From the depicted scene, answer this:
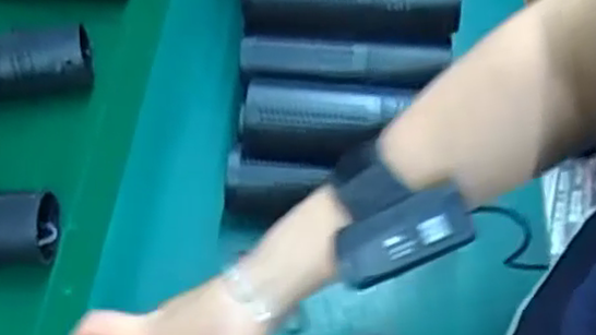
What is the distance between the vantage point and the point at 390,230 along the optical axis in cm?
37.5

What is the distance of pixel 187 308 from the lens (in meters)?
0.451

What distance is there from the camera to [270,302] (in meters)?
0.430

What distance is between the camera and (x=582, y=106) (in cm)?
38.8

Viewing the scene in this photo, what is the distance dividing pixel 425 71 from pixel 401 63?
19mm

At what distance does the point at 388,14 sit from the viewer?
553 millimetres

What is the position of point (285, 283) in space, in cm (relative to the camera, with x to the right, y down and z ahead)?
(-0.6, 6.3, 43.0)

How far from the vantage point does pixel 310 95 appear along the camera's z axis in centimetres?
55.2

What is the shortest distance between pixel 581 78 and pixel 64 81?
1.505ft

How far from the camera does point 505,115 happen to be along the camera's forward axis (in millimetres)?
395

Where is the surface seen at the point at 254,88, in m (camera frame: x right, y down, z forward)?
(-0.030, -0.058, 0.569)

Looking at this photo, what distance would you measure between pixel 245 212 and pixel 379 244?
240 mm

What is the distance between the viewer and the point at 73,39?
2.180ft

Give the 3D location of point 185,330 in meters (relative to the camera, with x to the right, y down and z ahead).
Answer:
(-0.061, 0.090, 0.445)

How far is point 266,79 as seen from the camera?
1.878 feet
